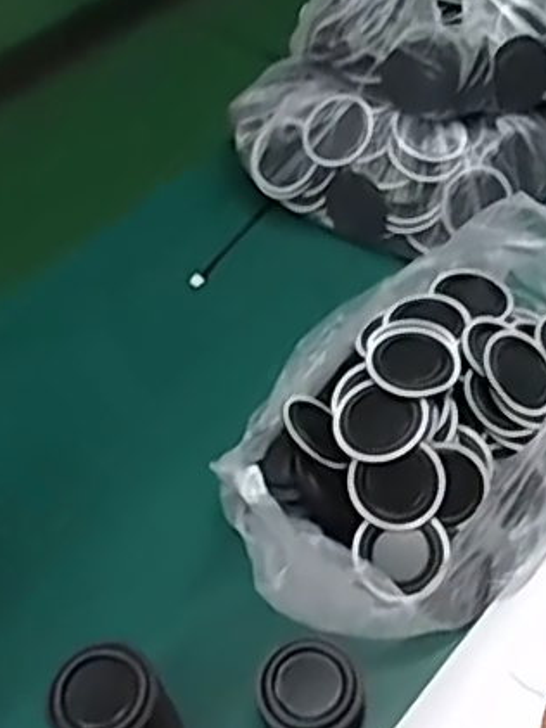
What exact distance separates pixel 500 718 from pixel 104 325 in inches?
11.85

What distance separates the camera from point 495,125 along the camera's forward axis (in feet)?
1.659

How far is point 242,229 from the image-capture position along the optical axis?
1.752 feet

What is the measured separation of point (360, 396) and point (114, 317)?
194 mm

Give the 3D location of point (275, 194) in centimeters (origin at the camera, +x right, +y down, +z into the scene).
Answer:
(0.2, -9.2, 52.9)

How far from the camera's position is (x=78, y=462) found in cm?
47.2

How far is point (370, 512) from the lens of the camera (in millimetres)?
394

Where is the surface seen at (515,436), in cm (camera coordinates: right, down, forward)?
(10.4, 3.1, 40.8)

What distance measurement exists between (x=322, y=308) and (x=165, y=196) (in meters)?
0.142

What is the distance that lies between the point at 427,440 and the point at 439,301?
0.083 meters

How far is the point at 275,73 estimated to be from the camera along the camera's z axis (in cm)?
54.2

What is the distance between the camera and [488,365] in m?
0.413

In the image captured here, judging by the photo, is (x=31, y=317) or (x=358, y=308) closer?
(x=358, y=308)

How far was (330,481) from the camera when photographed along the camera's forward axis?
0.400 m

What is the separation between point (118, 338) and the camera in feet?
1.738

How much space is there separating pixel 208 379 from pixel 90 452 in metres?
0.068

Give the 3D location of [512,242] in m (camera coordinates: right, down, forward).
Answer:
(0.108, -0.054, 0.432)

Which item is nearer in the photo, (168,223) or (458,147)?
(458,147)

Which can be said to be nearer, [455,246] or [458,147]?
[455,246]

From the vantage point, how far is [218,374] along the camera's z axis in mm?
484

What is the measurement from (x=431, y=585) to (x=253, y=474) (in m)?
0.097

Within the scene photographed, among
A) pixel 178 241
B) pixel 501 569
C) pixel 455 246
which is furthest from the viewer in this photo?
pixel 178 241

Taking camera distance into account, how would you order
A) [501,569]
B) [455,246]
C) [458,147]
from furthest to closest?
[458,147] → [455,246] → [501,569]
